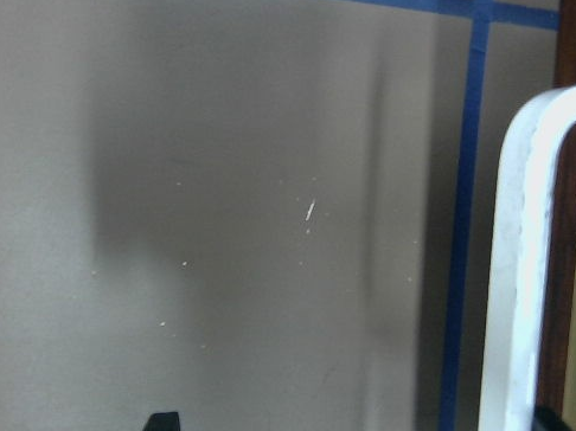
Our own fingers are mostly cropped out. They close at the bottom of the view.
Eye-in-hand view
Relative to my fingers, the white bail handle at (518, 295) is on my right.
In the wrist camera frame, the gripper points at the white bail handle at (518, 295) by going up.
